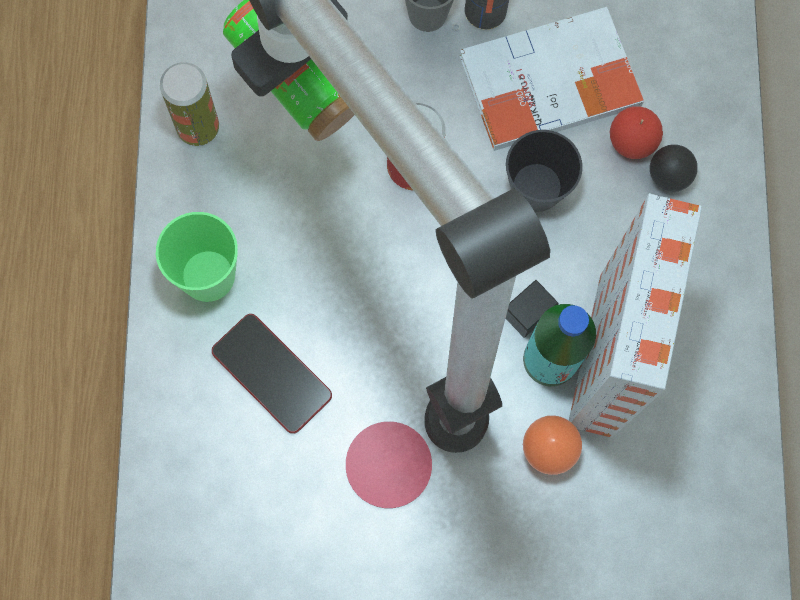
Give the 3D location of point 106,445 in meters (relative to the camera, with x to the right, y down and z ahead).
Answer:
(-0.515, 0.255, 2.373)

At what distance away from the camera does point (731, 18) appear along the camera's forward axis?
5.589 feet

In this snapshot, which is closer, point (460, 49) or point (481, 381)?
point (481, 381)

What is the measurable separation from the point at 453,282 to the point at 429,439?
0.191 meters

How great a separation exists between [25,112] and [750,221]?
57.31 inches

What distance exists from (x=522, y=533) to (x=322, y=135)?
0.509m

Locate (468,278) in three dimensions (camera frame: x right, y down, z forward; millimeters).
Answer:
(47, -15, 922)

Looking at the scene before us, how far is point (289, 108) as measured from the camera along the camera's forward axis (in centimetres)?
138.1

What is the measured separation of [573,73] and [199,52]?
464 mm

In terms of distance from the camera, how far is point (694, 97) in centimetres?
167.6

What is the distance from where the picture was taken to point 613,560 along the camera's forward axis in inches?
60.34

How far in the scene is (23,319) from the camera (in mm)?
2427

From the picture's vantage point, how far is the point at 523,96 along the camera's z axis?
165.4cm

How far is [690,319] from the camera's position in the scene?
1.605 metres

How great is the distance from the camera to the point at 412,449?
61.28 inches

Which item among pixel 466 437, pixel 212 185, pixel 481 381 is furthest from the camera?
pixel 212 185

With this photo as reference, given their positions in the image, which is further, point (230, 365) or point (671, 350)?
point (230, 365)
